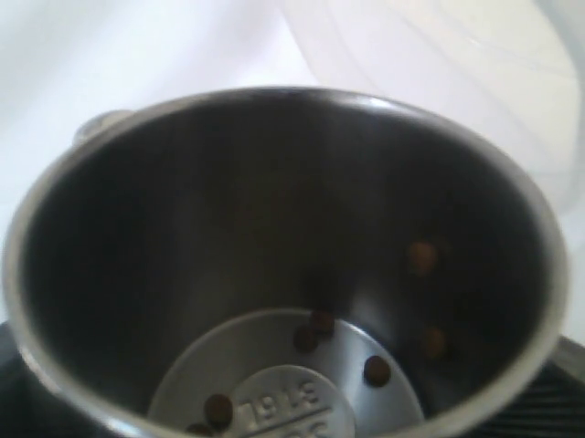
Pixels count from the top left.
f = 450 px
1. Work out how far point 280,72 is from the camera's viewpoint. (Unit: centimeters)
36.6
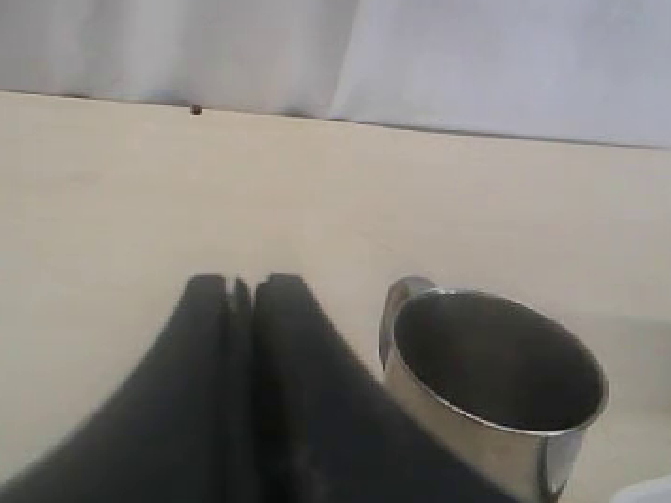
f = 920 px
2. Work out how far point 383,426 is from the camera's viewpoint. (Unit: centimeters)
8.3
